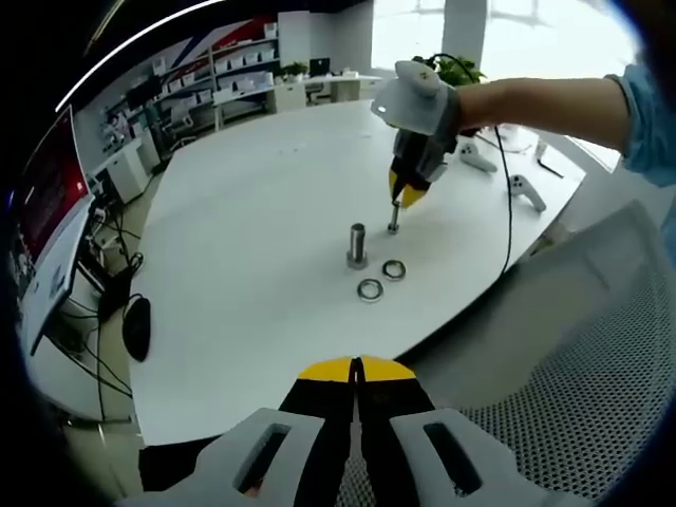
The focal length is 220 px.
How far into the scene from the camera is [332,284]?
30.9cm

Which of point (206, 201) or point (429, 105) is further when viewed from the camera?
point (206, 201)

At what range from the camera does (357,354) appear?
0.813 feet

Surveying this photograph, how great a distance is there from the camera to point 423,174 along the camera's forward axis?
26.0cm

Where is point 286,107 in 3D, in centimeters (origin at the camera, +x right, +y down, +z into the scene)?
(-88.9, -204.7, 250.3)

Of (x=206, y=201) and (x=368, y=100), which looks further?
(x=368, y=100)

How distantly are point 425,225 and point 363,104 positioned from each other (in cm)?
103.3

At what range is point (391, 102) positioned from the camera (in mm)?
182

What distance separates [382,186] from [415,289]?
0.257 metres

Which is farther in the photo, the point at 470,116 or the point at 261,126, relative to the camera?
the point at 261,126

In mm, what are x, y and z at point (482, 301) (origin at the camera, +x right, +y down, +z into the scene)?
(197, 69, 288)

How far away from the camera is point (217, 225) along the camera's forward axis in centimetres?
39.6

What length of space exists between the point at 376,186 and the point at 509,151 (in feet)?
2.436

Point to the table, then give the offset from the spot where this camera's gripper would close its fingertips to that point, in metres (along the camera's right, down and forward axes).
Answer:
(244, 307), offset (-0.148, 0.024, 0.159)

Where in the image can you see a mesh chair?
(570, 390)

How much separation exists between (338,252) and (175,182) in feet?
2.161

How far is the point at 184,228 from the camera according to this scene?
39.6 cm

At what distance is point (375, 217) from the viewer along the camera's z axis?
399 mm

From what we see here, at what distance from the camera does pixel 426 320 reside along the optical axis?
0.273 metres
